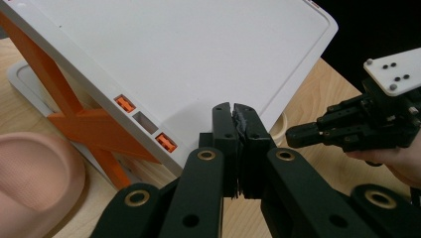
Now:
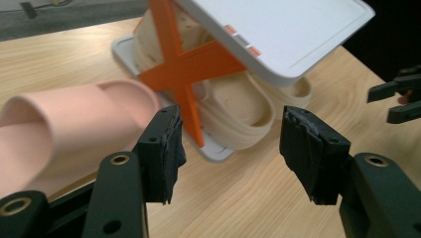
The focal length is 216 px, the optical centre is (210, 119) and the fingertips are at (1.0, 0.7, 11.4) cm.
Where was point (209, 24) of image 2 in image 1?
[91, 91]
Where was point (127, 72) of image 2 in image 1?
[34, 111]
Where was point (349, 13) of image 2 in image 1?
[310, 29]
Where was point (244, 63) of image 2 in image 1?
[155, 156]
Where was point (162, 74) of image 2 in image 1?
[69, 127]
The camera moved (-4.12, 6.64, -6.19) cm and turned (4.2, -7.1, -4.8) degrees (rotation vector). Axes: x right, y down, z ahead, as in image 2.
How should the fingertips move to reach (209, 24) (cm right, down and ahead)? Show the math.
Match in image 1: (91, 91)
Lens distortion: small
Corrected for the turn = (91, 91) rotated by (-4.2, 7.1, 4.8) degrees = (126, 100)
Disparity in x = 126 - 209 = -83 px
Pixels from centre = 126 - 210 = -84 px
Depth = (focal length * move right - pixels from centre * move ahead) / disparity = (216 * (-4.12) - (-84) * (-6.19)) / (-83) = (-889.92 - 519.96) / (-83) = -1409.88 / (-83) = 17.0 cm
Right of the camera = (x - centre x) * depth / focal length = (209 - 210) * 17.0 / 216 = -0.1 cm
Down from the camera = (y - centre y) * depth / focal length = (24 - 119) * 17.0 / 216 = -7.5 cm
Offset = (right, down, depth) - fingertips = (-0.1, -7.5, 17.0) - (1.0, 0.7, 11.4) = (-1.1, -8.2, 5.6) cm
Would the fingertips close on that exact spot? no
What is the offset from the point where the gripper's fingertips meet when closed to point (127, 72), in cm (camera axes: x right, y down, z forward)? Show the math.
Match in image 1: (34, 111)
Lens distortion: small
Corrected for the turn = (34, 111) rotated by (-4.2, 7.1, 4.8) degrees = (75, 114)
Disparity in x = 75 - 127 = -52 px
Pixels from centre = 75 - 210 = -135 px
Depth = (focal length * move right - pixels from centre * move ahead) / disparity = (216 * (-4.12) - (-135) * (-6.19)) / (-52) = (-889.92 - 835.65) / (-52) = -1725.57 / (-52) = 33.2 cm
Right of the camera = (x - centre x) * depth / focal length = (127 - 210) * 33.2 / 216 = -12.8 cm
Down from the camera = (y - centre y) * depth / focal length = (72 - 119) * 33.2 / 216 = -7.2 cm
Offset = (right, down, depth) - fingertips = (-12.8, -7.2, 33.2) - (1.0, 0.7, 11.4) = (-13.8, -7.9, 21.8) cm
Would the fingertips close on that exact spot? no
